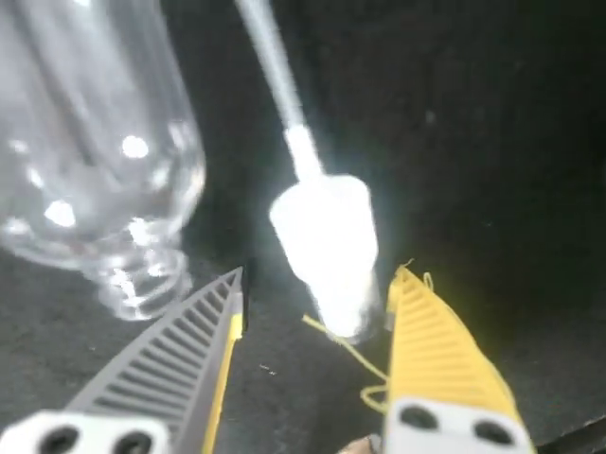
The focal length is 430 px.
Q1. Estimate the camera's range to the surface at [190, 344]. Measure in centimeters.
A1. The surface at [190, 344] appears at a camera distance of 9.9 centimeters.

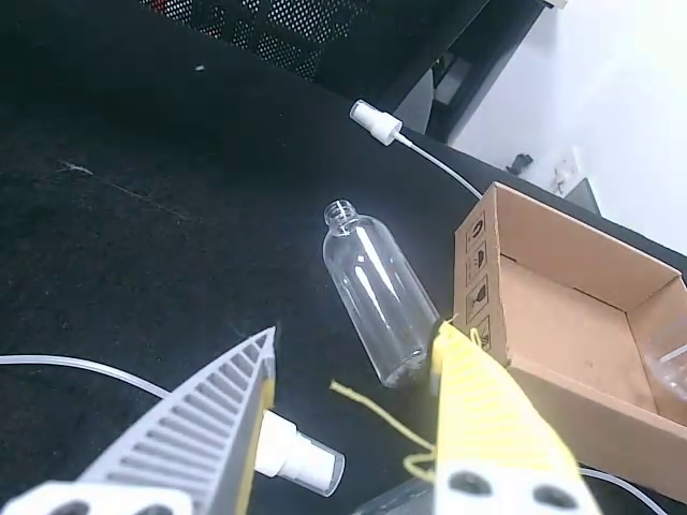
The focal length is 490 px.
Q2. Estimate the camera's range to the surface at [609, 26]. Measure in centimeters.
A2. The surface at [609, 26] appears at a camera distance of 146.8 centimeters.

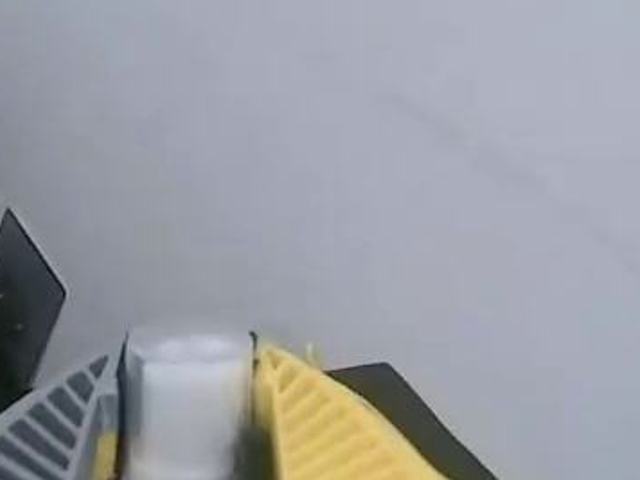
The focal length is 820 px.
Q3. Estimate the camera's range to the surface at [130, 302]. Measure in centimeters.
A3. The surface at [130, 302] appears at a camera distance of 116.1 centimeters.

